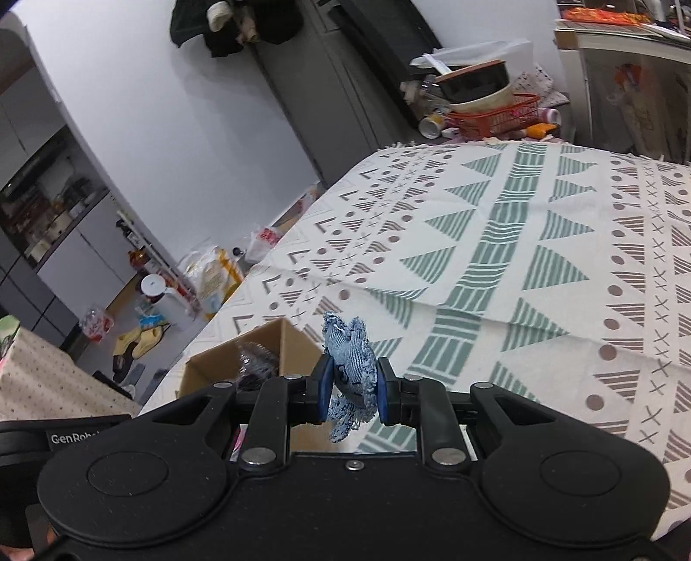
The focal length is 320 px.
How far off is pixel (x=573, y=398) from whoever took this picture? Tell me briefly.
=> In camera coordinates, pixel (x=573, y=398) has a depth of 211 mm.
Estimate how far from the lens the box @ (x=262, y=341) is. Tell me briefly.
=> The distance from the camera to the box @ (x=262, y=341) is 339 mm.
